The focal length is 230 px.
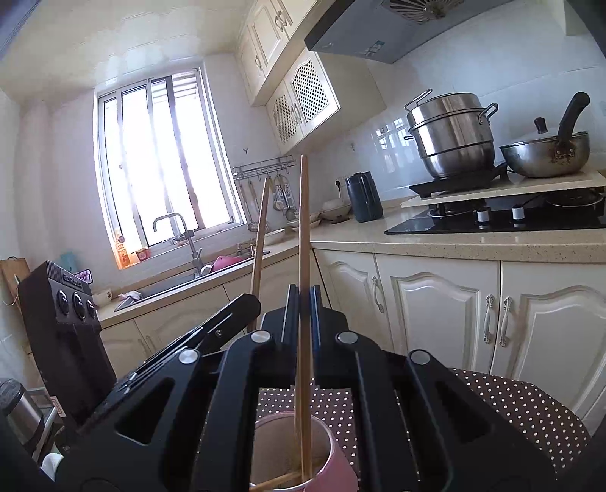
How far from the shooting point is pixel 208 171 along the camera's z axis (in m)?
1.510

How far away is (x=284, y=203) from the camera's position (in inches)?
63.82

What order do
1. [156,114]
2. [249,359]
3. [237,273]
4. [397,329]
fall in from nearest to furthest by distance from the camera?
[249,359] → [397,329] → [237,273] → [156,114]

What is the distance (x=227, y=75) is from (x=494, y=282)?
78.17 inches

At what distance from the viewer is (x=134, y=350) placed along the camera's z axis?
0.697m

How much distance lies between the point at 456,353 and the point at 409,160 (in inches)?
37.81

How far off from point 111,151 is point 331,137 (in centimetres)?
159.3

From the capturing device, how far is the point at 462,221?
0.544 meters

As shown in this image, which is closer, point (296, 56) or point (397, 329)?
point (397, 329)

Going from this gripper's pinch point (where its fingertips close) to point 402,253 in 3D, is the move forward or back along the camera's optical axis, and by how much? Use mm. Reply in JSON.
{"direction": "forward", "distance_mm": 455}

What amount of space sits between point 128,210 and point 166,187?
0.317 metres

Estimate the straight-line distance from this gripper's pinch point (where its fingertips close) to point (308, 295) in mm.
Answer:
13

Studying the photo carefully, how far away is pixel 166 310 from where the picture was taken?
0.779m

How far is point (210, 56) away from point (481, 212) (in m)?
2.040

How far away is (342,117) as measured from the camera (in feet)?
3.550

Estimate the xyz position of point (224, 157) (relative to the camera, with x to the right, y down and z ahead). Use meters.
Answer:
(-0.538, -0.521, 1.468)

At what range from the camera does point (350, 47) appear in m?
0.712

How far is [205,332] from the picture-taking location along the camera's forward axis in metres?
0.111

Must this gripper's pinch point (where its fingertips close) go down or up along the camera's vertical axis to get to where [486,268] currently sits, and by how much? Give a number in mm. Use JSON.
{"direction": "down", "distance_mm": 37}

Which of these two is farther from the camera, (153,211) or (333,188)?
(333,188)

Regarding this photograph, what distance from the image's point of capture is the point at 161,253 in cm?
129.9

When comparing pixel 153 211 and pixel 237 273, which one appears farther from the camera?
pixel 153 211

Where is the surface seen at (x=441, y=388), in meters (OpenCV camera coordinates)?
(0.043, 0.048, 0.051)

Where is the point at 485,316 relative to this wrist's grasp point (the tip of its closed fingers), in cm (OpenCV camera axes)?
(41.6, 15.5, 26.2)

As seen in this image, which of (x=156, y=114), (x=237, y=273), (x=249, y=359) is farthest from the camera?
(x=156, y=114)

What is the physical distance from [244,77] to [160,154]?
2.785 ft

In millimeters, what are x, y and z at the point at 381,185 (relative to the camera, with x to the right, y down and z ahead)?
(472, -296, 1347)
